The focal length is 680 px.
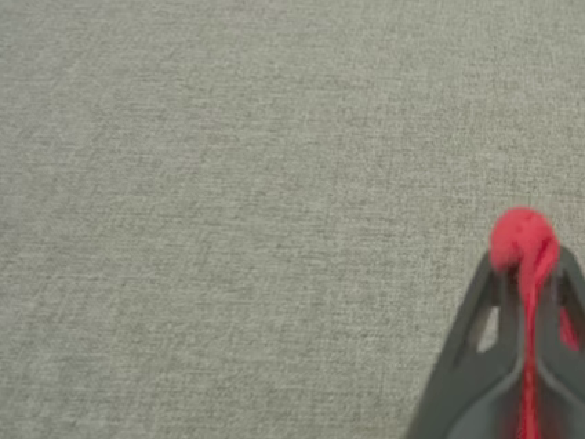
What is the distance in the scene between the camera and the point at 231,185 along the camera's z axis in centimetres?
22.4

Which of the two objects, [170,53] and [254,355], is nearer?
[254,355]

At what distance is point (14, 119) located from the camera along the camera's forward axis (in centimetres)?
26.8

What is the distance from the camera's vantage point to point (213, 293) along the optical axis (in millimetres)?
198

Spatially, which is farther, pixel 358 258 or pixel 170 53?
pixel 170 53

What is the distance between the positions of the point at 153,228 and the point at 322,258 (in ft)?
0.171

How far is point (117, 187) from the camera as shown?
0.234 meters

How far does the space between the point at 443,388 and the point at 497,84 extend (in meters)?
0.182

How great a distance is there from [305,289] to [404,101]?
83mm

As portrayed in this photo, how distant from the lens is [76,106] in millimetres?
266

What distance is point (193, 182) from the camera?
22.8 centimetres

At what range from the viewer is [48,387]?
19.0 cm

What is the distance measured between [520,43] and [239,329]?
6.05 inches

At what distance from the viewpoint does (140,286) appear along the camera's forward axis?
0.674ft

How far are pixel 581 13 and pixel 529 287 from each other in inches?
8.74

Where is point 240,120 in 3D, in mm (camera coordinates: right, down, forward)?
(-16, -34, 245)

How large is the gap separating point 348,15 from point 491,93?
3.04 inches

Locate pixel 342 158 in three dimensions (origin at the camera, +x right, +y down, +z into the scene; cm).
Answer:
(1.6, -2.0, 22.3)

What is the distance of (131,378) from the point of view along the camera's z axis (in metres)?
0.186

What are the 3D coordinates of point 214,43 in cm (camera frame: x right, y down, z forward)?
(-2.8, -6.8, 28.0)
